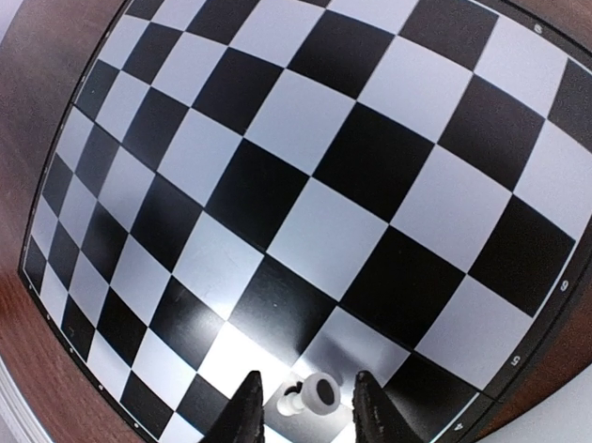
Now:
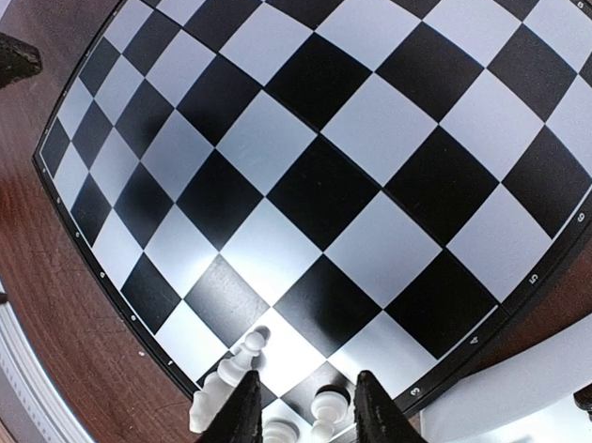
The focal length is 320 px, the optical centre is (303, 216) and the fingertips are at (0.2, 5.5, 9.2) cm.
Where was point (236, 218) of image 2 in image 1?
[205, 340]
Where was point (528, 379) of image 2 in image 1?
out of view
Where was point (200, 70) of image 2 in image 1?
[144, 193]
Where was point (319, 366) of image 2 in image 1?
out of view
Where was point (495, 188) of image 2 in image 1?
[461, 281]
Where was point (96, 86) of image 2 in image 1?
[58, 206]
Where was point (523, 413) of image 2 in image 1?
out of view
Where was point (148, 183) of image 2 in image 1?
[121, 307]
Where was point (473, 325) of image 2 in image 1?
[455, 414]
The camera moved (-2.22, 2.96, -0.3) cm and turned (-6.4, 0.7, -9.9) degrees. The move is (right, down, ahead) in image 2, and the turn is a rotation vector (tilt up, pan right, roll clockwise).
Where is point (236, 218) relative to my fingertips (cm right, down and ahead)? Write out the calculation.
Match in image 1: (205, 340)
Lens distortion: too large to triangulate
Depth by eye: about 12.8 cm
Right of the camera = (x - centre x) * depth / focal length = (236 - 303) * 12.8 / 320 = -2.7 cm
Down from the camera = (y - centre y) * depth / focal length = (218 - 216) * 12.8 / 320 = 0.1 cm
From the fingertips = (right, down, depth) - fingertips = (-2.7, 0.1, 12.8) - (0.2, 5.5, 9.2) = (-2.9, -5.4, 3.6) cm
Between the fingers? no
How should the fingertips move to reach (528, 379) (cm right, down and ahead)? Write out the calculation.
Match in image 1: out of view, so can't triangulate
Depth by eye: about 9.0 cm
Right of the camera: about 8.7 cm
Down from the camera: about 6.3 cm
From the fingertips = (right, down, depth) - fingertips = (8.7, 6.3, 9.0) - (0.2, 5.5, 9.2) = (8.5, 0.8, -0.2) cm
Between the fingers? no
